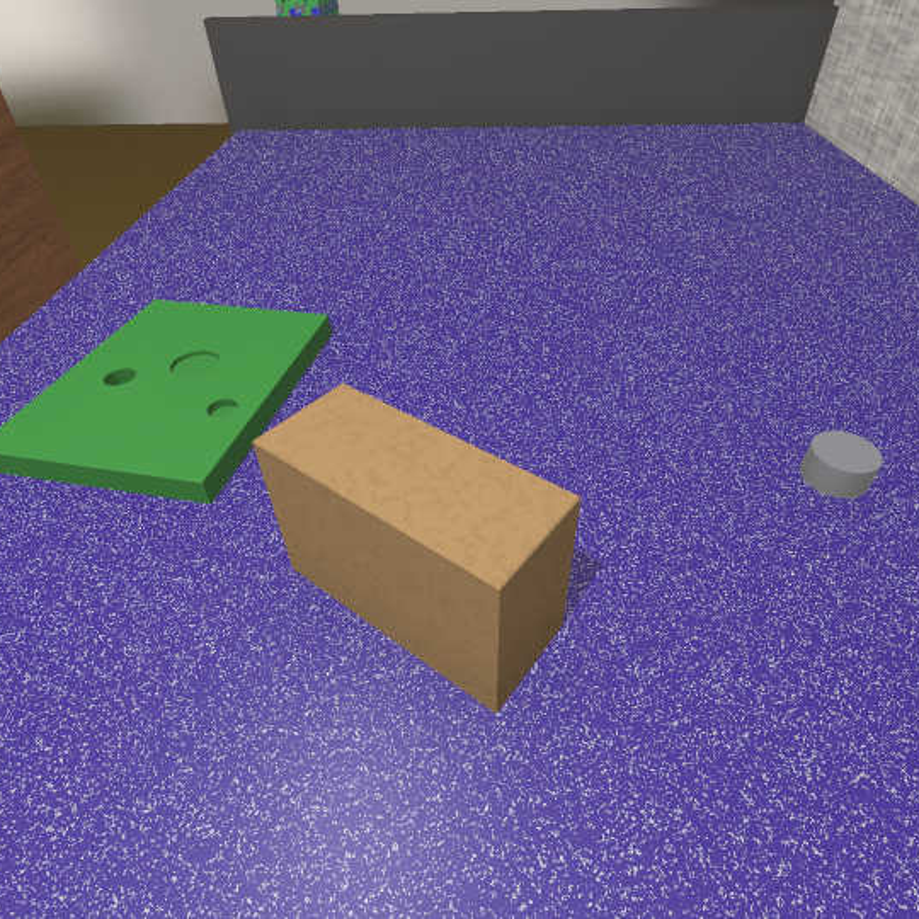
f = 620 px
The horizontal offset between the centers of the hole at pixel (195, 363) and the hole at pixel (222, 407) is 6.0 centimeters.
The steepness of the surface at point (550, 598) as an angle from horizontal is 90°.
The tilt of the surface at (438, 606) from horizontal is 90°.
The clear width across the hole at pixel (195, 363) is 3.2 centimeters.
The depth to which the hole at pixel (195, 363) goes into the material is 0.3 centimeters.
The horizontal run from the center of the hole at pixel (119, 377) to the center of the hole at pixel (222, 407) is 8.5 centimeters.
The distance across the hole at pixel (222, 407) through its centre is 1.8 centimeters.
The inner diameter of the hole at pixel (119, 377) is 2.0 centimeters.
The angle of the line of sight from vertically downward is 48°.
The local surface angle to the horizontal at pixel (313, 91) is 90°.
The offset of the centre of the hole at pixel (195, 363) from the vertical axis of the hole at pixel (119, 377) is 4.7 centimeters.
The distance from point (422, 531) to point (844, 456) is 24.8 centimeters.
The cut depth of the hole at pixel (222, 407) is 0.6 centimeters.
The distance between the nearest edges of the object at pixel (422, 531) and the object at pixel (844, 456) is 17.0 centimeters.
